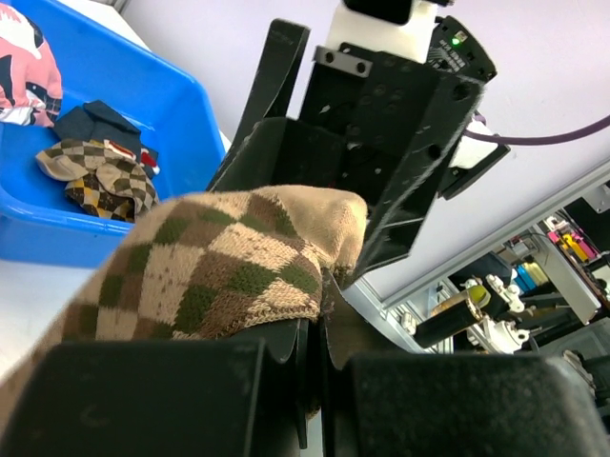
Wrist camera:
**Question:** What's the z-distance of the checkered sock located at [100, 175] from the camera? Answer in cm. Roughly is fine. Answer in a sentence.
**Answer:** It's about 50cm away.

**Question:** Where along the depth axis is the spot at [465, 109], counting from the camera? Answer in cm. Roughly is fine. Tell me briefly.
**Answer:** Looks like 18cm.

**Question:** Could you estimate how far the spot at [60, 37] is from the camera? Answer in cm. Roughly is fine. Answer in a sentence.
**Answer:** That's 54cm.

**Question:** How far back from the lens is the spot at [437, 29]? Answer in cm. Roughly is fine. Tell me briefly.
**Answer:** Looks like 25cm.

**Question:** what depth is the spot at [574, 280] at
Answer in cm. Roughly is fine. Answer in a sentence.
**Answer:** Its depth is about 95cm.

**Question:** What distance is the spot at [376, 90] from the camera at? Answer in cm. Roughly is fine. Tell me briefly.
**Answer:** Around 21cm.

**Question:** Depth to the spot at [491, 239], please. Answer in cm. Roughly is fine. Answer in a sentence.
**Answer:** It's about 83cm away.

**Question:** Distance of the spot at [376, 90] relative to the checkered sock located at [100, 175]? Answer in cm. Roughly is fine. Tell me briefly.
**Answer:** About 43cm, straight-line.

